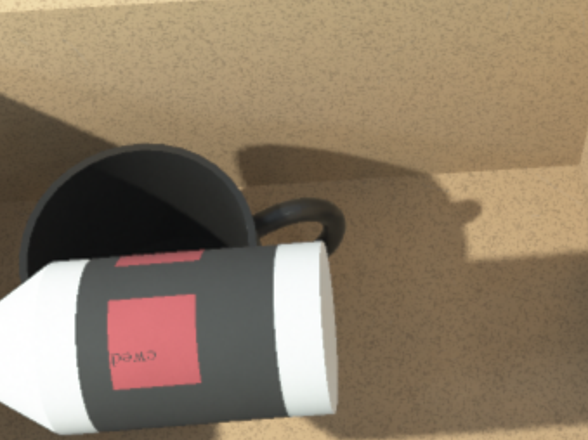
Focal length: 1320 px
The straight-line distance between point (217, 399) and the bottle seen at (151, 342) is 2.9 cm.
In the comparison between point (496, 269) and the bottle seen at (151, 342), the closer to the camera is the bottle seen at (151, 342).
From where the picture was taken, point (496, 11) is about 48.6 cm away.
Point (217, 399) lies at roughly 44.2 cm from the camera.
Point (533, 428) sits 57.3 cm from the camera.
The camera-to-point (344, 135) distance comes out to 58.2 cm.
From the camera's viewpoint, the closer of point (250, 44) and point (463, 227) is point (250, 44).
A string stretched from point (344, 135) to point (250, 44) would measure 9.1 cm.
